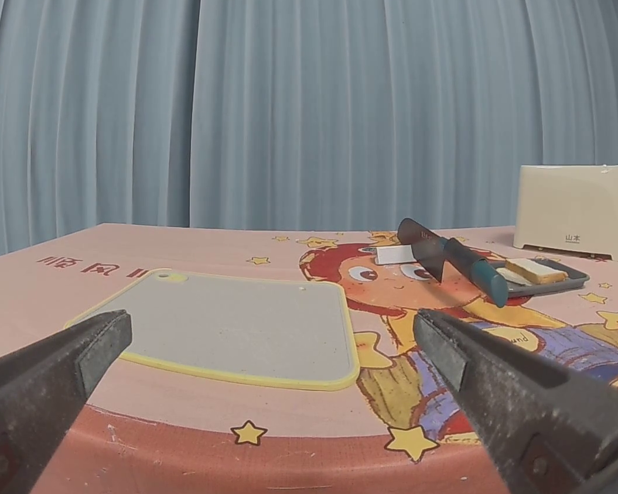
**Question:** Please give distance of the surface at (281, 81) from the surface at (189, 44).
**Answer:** Best guess: 422 mm.

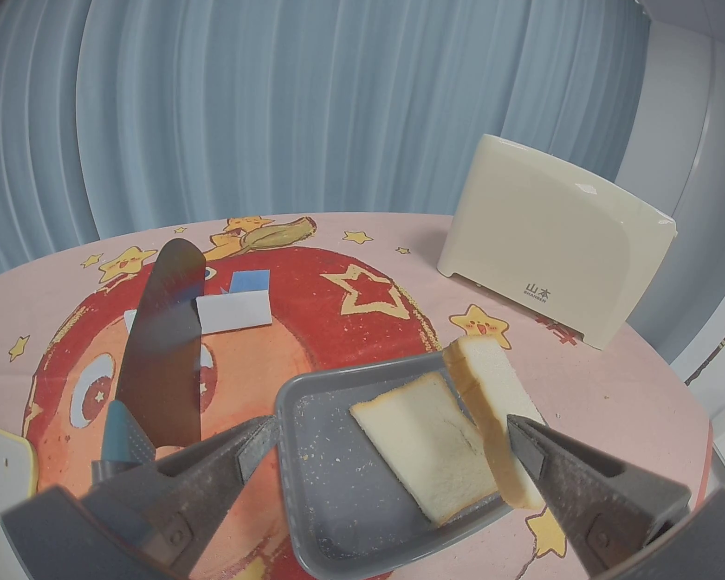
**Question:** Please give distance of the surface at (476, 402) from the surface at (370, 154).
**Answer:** Best guess: 918 mm.

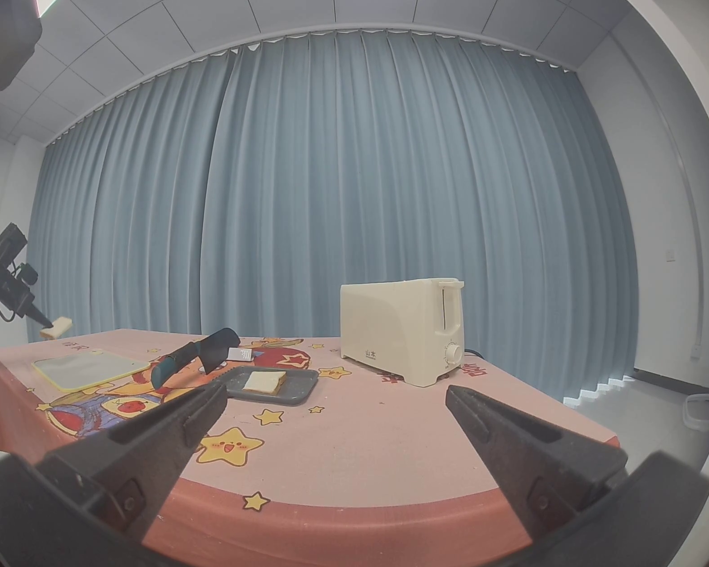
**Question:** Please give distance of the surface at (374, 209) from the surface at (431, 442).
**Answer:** Best guess: 1146 mm.

